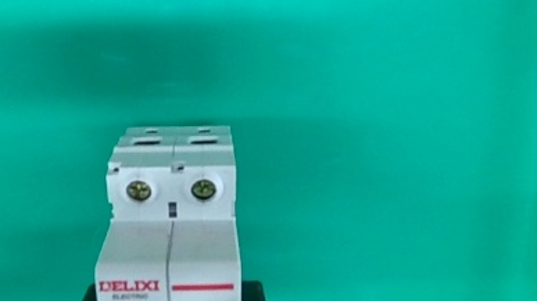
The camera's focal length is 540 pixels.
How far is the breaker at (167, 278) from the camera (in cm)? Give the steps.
Actual size: about 3.5 cm
Edge pixels: (96, 278), (240, 278)
Size in the image = 240 - 96 = 144 px
Depth = focal length * actual size / size in the image = 540 * 3.5 / 144 = 13.1 cm
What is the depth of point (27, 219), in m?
0.213
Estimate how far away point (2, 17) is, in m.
0.194
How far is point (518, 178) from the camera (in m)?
0.210
